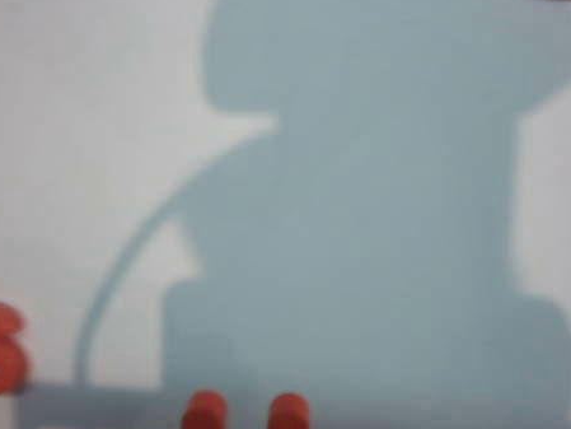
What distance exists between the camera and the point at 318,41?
0.437 feet

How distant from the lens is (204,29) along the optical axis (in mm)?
137

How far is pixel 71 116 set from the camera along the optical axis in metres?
0.144

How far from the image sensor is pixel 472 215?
0.131m

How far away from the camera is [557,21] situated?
125 mm

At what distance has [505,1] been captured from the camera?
12.7cm

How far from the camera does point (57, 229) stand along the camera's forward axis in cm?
14.7

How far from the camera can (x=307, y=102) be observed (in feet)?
0.443

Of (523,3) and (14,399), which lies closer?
(523,3)

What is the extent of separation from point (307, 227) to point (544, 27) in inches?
2.67

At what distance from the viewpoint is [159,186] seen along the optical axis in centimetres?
14.2

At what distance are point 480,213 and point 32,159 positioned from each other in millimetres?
109

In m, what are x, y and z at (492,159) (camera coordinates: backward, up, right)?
(-0.130, 0.012, 0.047)

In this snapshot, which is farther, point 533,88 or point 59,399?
point 59,399

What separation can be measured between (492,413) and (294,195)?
70 millimetres

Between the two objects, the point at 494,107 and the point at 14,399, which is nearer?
the point at 494,107

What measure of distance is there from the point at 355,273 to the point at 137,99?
0.067 meters

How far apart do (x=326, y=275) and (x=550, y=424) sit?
0.062 metres

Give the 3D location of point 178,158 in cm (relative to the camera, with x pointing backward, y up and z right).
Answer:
(-14.1, 1.3, -2.6)

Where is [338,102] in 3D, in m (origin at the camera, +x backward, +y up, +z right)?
(-0.134, 0.026, 0.012)

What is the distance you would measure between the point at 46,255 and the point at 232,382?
57 mm
